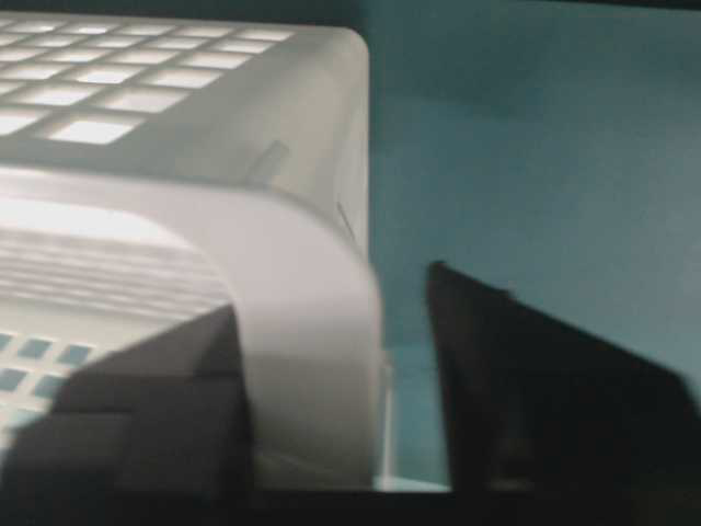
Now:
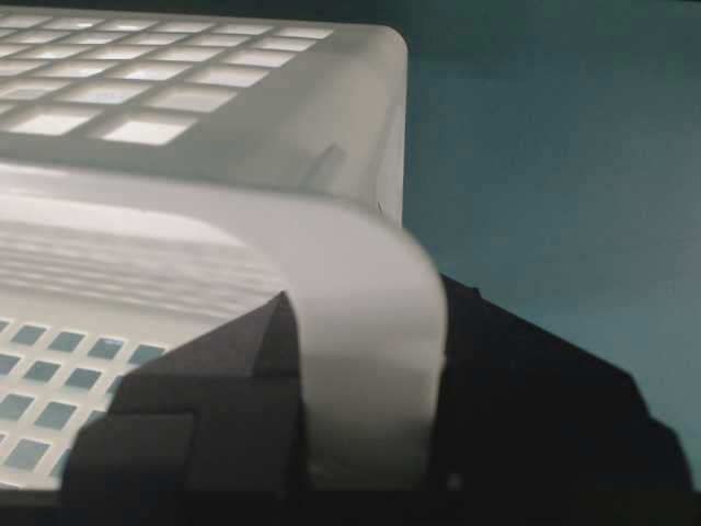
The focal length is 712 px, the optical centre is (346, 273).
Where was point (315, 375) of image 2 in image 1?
moved
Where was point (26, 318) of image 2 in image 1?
out of view
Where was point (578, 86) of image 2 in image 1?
[543, 109]
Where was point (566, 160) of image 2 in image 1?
[533, 186]
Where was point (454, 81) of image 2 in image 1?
[412, 104]
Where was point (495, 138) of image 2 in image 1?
[458, 164]
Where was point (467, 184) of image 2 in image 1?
[429, 211]
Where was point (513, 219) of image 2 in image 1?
[478, 248]
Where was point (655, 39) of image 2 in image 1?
[623, 61]
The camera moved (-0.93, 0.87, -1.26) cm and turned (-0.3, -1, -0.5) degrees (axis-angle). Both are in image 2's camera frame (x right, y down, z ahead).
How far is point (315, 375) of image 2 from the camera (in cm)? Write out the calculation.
Match in image 1: it moved, so can't triangulate
Estimated depth ≈ 9.4 cm
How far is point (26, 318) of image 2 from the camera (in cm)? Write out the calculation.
Match in image 1: out of view, so can't triangulate
Estimated depth ≈ 25.1 cm
